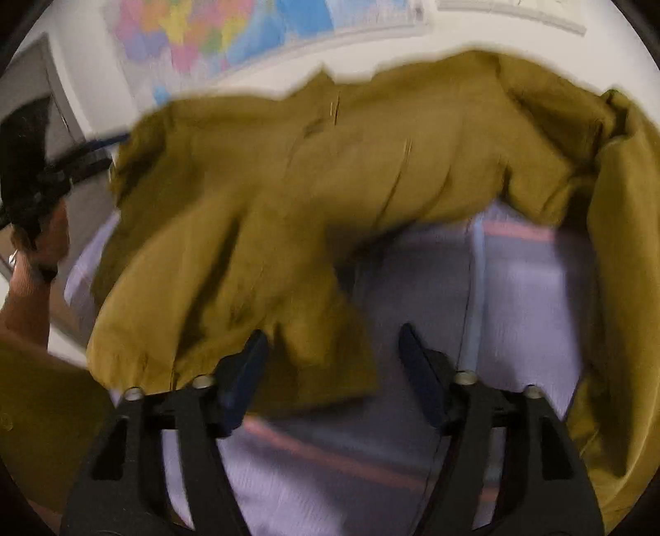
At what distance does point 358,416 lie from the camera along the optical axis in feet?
0.348

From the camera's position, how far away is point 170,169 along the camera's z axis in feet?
0.969

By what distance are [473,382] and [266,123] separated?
1.313 ft

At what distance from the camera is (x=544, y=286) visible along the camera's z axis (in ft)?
0.359

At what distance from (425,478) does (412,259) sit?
0.402ft

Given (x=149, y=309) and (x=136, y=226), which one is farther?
(x=136, y=226)

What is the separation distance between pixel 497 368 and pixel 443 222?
3.92 inches

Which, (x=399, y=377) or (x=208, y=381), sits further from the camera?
(x=399, y=377)

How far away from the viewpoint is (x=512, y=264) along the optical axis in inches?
4.92

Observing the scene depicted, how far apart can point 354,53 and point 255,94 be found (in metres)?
0.194

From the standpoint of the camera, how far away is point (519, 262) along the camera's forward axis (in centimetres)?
12.4

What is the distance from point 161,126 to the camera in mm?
283

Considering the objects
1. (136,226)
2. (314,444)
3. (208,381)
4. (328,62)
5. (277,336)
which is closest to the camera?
(208,381)

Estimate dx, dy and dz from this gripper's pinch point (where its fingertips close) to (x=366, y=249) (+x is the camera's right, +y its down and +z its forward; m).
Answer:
(0.021, -0.050, 0.036)

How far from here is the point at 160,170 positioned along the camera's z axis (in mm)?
293

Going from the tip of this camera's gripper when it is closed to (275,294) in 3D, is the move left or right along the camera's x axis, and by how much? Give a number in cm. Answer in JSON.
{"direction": "left", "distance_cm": 3.0}

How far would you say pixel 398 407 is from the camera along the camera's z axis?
10.3 cm

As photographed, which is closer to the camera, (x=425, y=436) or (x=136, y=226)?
(x=425, y=436)

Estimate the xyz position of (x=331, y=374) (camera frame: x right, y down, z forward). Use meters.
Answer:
(-0.001, 0.052, 0.118)

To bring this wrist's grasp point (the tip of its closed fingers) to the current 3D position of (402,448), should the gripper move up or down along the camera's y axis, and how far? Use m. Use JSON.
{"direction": "down", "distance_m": 0.044}

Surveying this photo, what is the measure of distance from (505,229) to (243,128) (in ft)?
1.194

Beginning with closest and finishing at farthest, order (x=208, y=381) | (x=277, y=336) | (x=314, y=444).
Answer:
(x=208, y=381)
(x=314, y=444)
(x=277, y=336)

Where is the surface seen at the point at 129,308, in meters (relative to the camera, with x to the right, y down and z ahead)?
(-0.120, 0.023, 0.113)

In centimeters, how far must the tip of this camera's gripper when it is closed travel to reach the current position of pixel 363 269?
5.0

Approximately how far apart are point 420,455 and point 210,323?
129 mm

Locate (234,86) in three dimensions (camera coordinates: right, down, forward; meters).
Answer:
(-0.232, -0.434, 0.450)

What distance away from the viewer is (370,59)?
334 mm
